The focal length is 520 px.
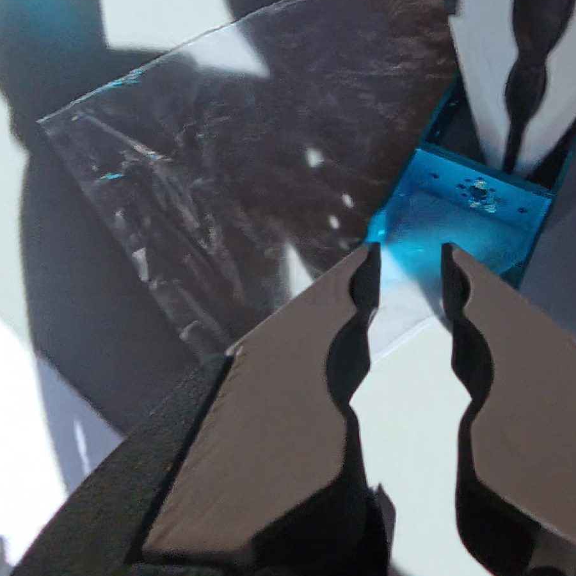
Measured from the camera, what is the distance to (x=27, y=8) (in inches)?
11.36

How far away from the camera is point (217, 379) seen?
9.3cm

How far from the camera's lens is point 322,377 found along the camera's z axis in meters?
0.089

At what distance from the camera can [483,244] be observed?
7.54 inches

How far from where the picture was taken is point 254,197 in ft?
0.726

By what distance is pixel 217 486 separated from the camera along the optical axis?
0.074 m

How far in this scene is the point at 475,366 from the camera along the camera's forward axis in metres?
0.095

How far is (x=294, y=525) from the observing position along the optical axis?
67 millimetres

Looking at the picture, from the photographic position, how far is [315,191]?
21.7 cm
